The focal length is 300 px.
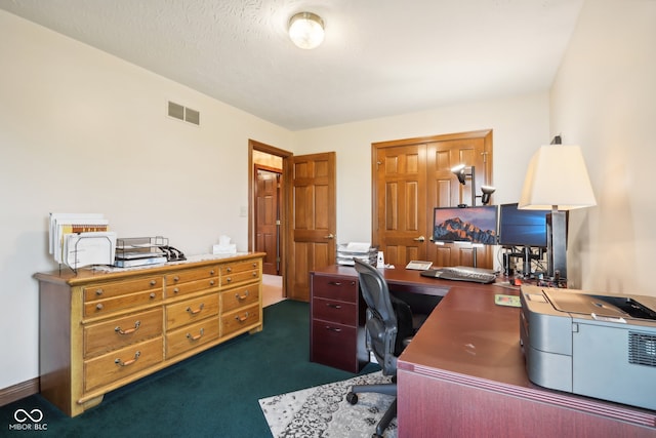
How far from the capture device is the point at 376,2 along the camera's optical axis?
1888 mm

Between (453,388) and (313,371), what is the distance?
180 cm

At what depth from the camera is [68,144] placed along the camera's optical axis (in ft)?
7.34

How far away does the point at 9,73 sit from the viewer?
1.98m

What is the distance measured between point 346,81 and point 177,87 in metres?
1.68

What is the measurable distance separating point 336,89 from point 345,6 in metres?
1.25

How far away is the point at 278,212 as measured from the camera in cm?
620

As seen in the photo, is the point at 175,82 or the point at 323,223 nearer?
the point at 175,82

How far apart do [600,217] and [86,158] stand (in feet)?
11.1

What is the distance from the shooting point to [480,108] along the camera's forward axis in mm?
3469

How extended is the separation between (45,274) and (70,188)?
2.10 ft

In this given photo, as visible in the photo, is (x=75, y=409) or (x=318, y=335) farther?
(x=318, y=335)

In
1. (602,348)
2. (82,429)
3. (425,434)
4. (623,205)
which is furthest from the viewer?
(82,429)

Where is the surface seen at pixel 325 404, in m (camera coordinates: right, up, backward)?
(-0.02, -1.22, -1.98)

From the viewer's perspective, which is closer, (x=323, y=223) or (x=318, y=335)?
(x=318, y=335)

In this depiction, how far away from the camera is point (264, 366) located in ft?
8.21

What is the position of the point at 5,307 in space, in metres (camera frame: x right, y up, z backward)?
(-2.10, -0.58, -1.97)

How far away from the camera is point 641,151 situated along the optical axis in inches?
44.3

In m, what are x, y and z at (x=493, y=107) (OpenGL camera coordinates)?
(1.87, 1.26, -3.40)

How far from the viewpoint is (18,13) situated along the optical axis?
1994 mm

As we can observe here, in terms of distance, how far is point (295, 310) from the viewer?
404cm

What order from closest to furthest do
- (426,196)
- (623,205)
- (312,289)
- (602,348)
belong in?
(602,348)
(623,205)
(312,289)
(426,196)

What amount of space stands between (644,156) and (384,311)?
127cm
